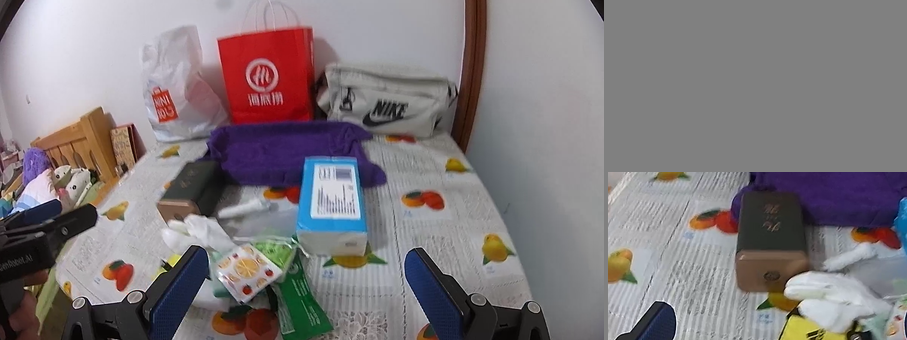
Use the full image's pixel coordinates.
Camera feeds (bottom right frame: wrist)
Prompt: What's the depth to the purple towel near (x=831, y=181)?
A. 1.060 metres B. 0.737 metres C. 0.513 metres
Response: C.

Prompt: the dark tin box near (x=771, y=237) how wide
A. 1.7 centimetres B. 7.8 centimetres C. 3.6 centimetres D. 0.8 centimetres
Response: B.

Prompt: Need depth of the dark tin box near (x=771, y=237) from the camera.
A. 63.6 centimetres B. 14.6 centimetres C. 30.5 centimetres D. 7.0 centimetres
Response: C.

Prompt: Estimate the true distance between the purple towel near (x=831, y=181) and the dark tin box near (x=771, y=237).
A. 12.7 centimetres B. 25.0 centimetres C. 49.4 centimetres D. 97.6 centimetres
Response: B.

